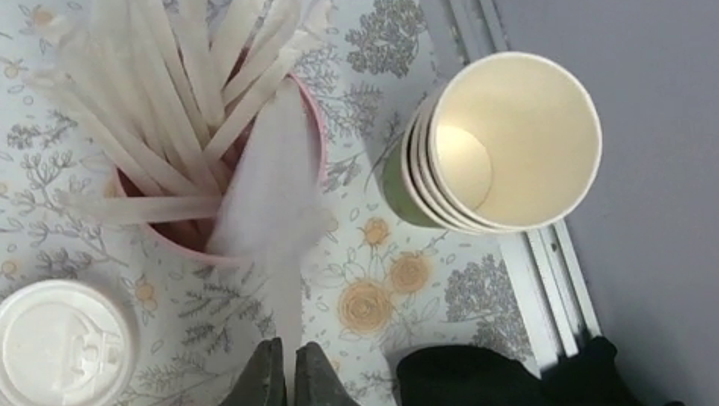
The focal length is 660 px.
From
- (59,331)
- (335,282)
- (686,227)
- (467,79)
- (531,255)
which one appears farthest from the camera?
(531,255)

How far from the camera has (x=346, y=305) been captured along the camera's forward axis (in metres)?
0.474

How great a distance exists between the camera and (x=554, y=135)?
37.1cm

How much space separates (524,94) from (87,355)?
0.304 meters

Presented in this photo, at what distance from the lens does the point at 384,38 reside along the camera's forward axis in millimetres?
503

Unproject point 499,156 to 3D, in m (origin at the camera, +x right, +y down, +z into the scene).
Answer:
(0.087, -0.028, 0.428)

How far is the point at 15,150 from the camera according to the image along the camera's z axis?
0.437 metres

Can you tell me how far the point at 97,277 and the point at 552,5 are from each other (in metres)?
0.366

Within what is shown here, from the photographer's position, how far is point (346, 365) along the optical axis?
469 mm

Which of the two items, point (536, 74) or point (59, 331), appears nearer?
point (536, 74)

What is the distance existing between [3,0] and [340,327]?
33.0cm

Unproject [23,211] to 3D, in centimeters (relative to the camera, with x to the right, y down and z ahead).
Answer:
(-23.2, 0.5, 43.4)

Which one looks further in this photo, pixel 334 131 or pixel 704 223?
pixel 334 131

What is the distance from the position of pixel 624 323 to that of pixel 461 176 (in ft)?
0.624

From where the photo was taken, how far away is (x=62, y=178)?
0.442 meters

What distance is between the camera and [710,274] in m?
0.418

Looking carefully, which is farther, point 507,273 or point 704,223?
point 507,273

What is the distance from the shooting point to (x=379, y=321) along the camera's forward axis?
1.568 ft

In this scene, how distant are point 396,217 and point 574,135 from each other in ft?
0.532

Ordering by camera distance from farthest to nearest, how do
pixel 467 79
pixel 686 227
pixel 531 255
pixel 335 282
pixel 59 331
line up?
pixel 531 255 > pixel 335 282 > pixel 686 227 > pixel 59 331 > pixel 467 79

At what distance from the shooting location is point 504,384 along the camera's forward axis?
0.428 metres

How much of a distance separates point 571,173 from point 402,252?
16.1 cm

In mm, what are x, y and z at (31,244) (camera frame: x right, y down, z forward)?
(-227, 28, 432)
